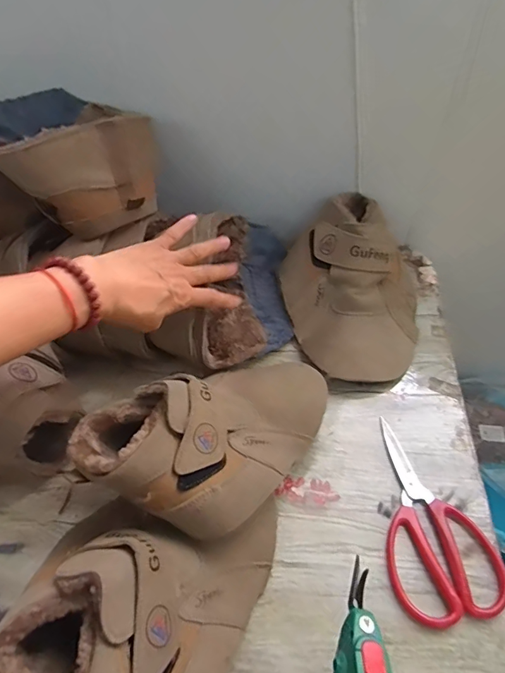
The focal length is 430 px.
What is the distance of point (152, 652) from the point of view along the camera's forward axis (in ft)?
0.982

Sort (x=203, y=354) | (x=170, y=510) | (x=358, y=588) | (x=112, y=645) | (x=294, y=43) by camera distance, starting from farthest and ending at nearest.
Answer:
1. (x=294, y=43)
2. (x=203, y=354)
3. (x=170, y=510)
4. (x=358, y=588)
5. (x=112, y=645)

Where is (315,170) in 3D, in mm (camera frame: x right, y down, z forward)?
(98, -257, 667)

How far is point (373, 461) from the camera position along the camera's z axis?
467 millimetres

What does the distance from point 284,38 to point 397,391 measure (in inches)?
18.41

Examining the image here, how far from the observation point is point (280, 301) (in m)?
0.579

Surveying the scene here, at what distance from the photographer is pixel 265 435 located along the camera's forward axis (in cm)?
42.5

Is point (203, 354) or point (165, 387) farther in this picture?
point (203, 354)

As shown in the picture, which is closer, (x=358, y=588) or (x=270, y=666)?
(x=358, y=588)

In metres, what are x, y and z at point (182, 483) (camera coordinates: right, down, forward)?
(-0.056, 0.118, 0.349)

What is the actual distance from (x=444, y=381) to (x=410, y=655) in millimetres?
284

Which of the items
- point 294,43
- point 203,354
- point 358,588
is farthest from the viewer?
point 294,43

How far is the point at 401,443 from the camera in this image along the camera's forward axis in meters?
0.477

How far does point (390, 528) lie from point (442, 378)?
0.197m

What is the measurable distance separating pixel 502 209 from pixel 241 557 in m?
0.808

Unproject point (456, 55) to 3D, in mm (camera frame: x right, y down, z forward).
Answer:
(230, -317, 487)

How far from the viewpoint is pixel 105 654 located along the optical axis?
27.9 cm

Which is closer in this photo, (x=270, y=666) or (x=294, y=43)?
(x=270, y=666)

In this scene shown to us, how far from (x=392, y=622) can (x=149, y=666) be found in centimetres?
20.8

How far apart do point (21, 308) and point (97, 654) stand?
0.232m

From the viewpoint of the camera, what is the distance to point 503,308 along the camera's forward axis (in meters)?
0.927

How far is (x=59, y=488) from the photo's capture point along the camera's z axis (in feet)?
1.475

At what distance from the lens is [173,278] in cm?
42.4
